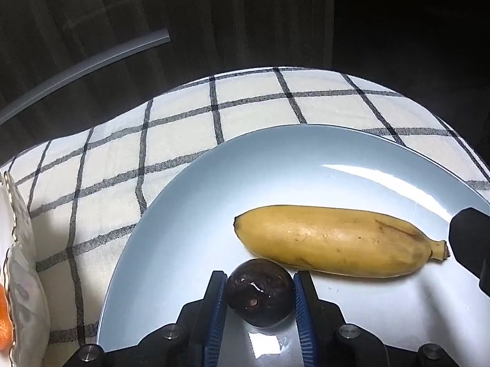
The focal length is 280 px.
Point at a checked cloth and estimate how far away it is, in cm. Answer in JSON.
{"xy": [86, 187], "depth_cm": 18.8}
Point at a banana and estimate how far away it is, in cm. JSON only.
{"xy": [351, 243], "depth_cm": 11.3}
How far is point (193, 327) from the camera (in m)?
0.081
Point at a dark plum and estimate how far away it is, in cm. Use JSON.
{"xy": [259, 290], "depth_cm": 10.8}
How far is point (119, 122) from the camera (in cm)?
22.9
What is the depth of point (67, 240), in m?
0.162
